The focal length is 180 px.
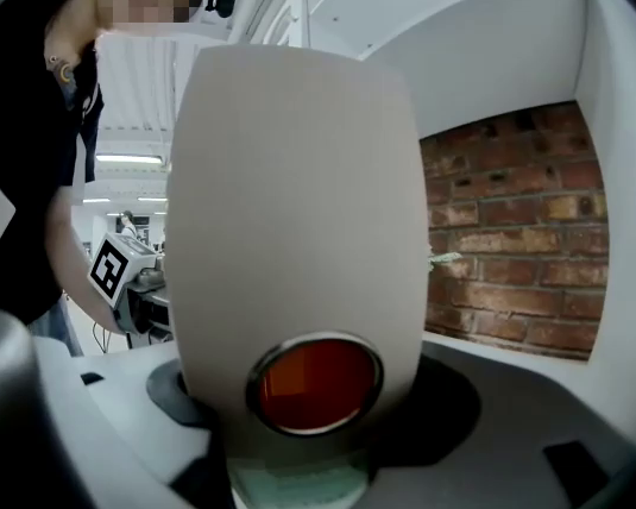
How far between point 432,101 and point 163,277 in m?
0.486

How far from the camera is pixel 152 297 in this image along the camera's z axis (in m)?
0.145

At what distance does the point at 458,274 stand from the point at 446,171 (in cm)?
23.6

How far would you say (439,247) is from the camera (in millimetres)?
385

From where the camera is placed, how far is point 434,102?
21.4 cm

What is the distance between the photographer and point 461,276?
0.345 metres

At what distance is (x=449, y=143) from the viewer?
32.8cm

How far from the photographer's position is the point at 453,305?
0.358 metres

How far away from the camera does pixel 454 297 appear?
0.357 meters

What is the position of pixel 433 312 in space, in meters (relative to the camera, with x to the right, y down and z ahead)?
(0.285, 0.144, 0.398)

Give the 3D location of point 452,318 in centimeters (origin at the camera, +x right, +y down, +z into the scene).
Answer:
(31.4, 15.0, 35.9)

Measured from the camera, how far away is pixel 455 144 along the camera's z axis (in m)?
0.318

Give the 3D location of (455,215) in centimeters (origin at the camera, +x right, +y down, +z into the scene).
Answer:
(31.2, -8.3, 34.7)

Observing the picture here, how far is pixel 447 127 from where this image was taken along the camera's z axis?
272 mm
